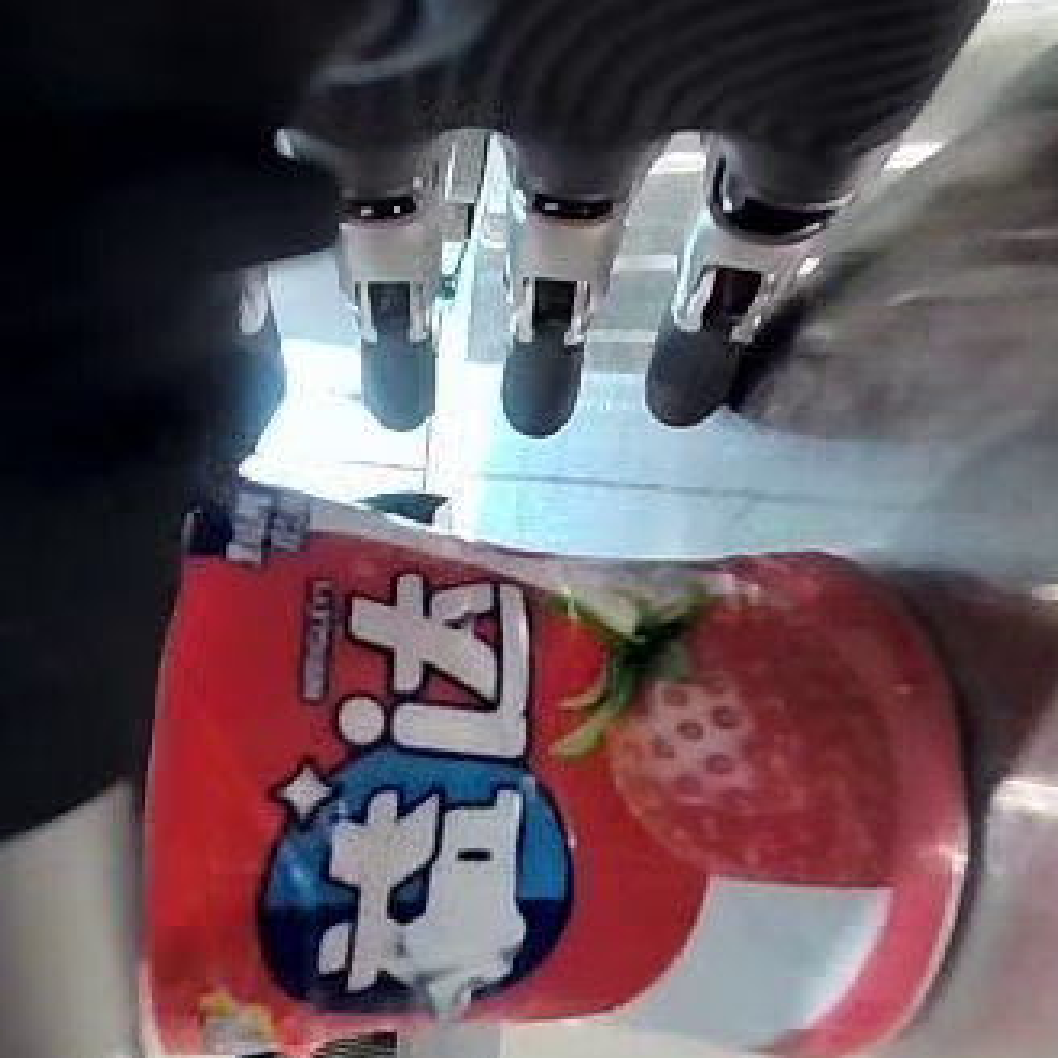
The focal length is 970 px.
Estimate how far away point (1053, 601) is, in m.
0.094
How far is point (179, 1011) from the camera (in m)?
0.086
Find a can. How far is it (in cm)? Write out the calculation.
Location: (466, 782)
Endpoints: (555, 1016), (558, 558)
Span in pixels = √((558 - 555)² + (1016 - 558)²) = 458 px
Physical span ≈ 4.5 cm
Distance from the camera = focal length · physical span / span in pixels = 970 · 4.5 / 458 = 9.5 cm
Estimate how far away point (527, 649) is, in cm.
9.2
